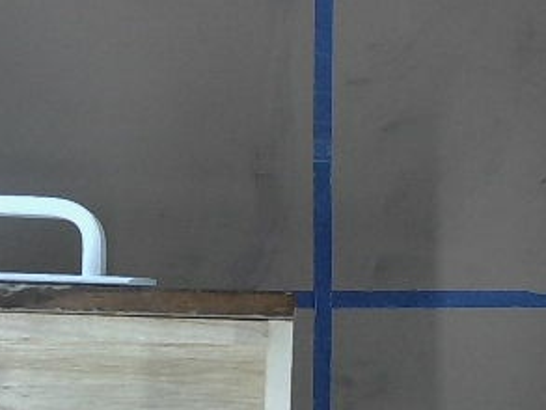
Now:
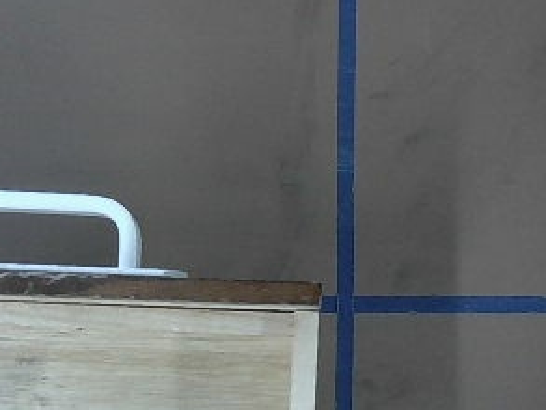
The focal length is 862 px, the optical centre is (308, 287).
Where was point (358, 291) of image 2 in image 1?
[336, 285]
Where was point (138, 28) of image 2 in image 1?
[104, 11]
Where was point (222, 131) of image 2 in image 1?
[193, 119]
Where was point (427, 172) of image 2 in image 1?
[407, 162]
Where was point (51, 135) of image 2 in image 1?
[13, 124]
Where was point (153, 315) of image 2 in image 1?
[119, 327]
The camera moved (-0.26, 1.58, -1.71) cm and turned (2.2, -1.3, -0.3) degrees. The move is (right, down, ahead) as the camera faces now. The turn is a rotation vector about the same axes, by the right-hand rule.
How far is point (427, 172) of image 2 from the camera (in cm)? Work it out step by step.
Same point in image 1: (407, 162)
Lens distortion: small
With the camera's turn undone = (407, 162) rotated by (-2.2, 1.3, 0.3) degrees = (427, 196)
Parallax in y = 196 - 172 = 24 px
Pixels from centre = 196 - 287 = -91 px
Depth = (focal length × move down - pixels from centre × move ahead) / parallax = (862 × 1.58 - (-91) × (-1.71)) / 24 = (1361.96 - 155.61) / 24 = 1206.35 / 24 = 50.3 cm
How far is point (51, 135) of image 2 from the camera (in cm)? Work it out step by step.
Same point in image 1: (13, 124)
Lens distortion: small
With the camera's turn undone = (13, 124) rotated by (-2.2, 1.3, 0.3) degrees = (37, 158)
Parallax in y = 158 - 135 = 23 px
Pixels from centre = 158 - 287 = -129 px
Depth = (focal length × move down - pixels from centre × move ahead) / parallax = (862 × 1.58 - (-129) × (-1.71)) / 23 = (1361.96 - 220.59) / 23 = 1141.37 / 23 = 49.6 cm
